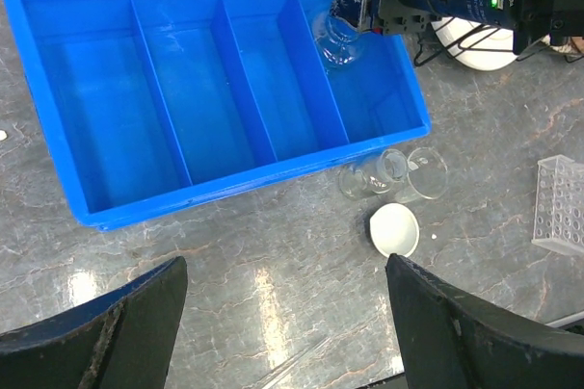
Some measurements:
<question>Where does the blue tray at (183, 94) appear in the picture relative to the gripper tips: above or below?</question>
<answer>above</answer>
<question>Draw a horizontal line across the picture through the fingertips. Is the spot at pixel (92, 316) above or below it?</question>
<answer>below</answer>
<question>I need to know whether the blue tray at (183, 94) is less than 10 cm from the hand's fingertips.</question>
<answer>no</answer>
